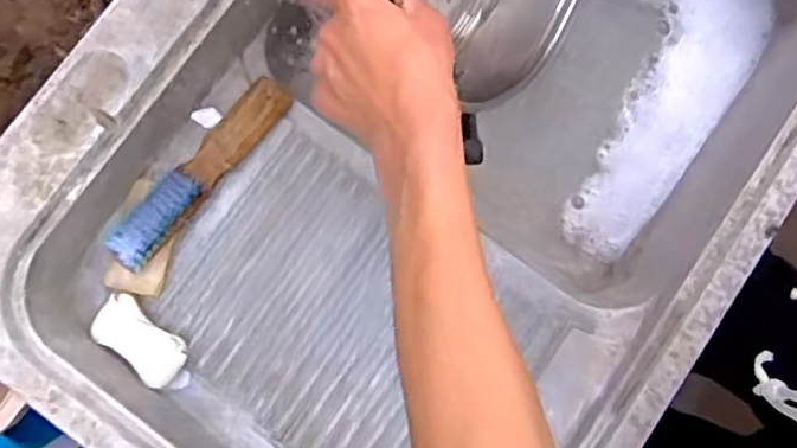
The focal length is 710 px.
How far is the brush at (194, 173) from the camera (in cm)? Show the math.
Edges: (279, 85), (113, 264)
True span across the view ≈ 22.7 cm
Span in pixels = √((279 − 113)² + (264 − 85)²) = 244 px
Distance from the camera = focal length × true span ÷ span in pixels = 710 × 22.7 ÷ 244 = 66.1 cm
